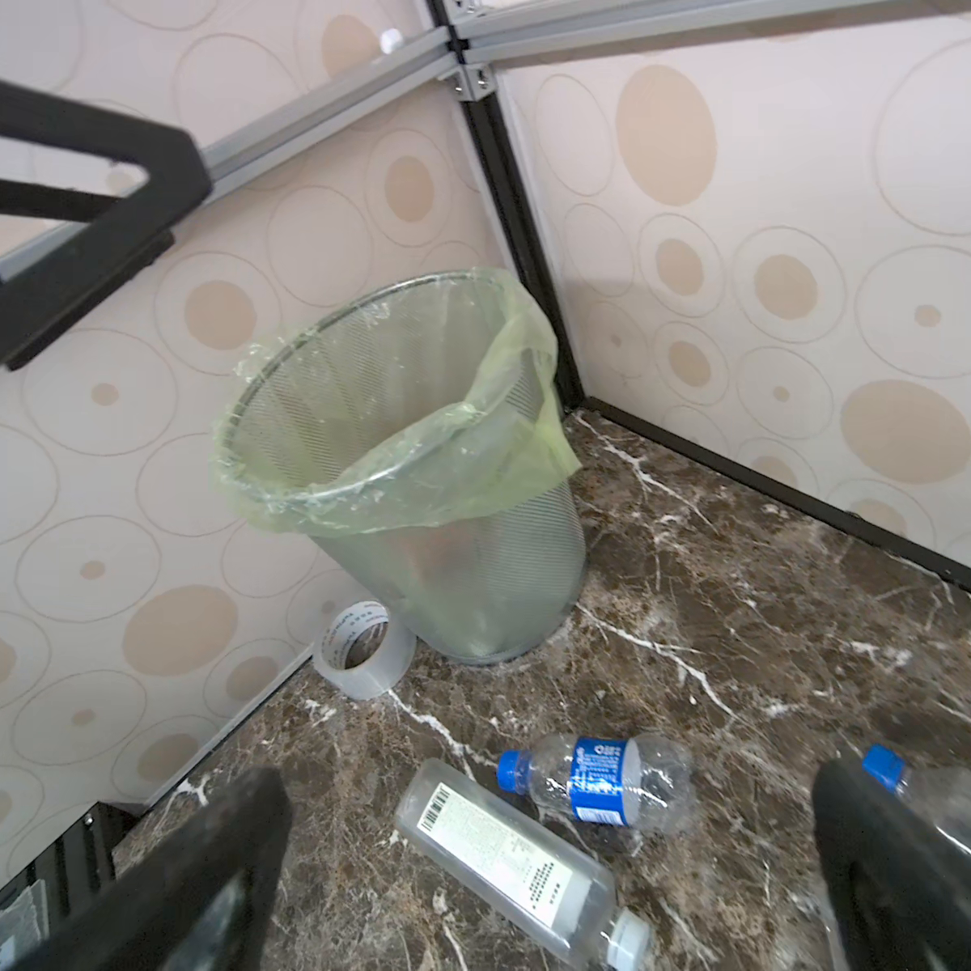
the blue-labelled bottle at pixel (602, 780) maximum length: 6 inches
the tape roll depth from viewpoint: 22 inches
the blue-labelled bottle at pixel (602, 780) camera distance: 16 inches
